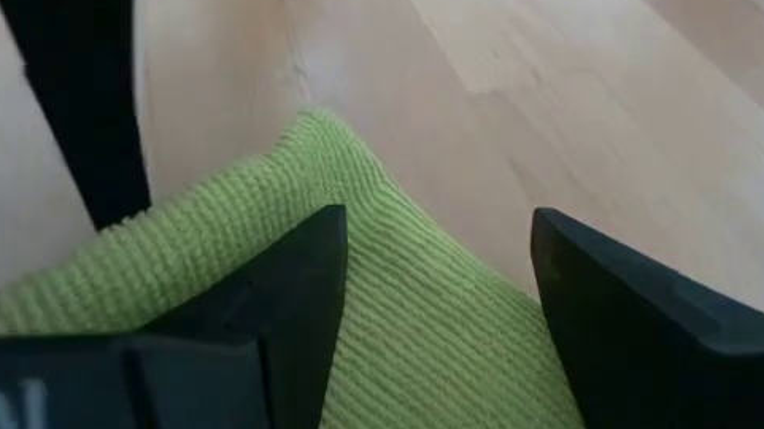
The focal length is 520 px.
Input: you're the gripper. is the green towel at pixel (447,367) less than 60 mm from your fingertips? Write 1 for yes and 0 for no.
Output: 1
